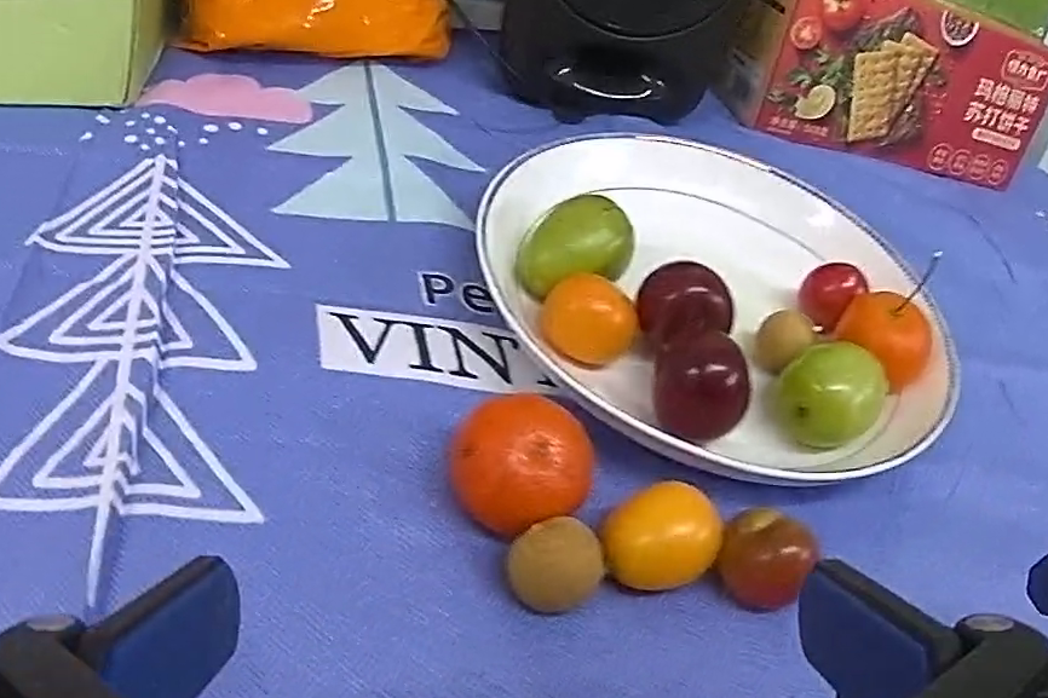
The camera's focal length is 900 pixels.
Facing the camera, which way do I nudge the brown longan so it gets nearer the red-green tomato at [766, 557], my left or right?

left

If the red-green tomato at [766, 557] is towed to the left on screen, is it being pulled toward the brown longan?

yes

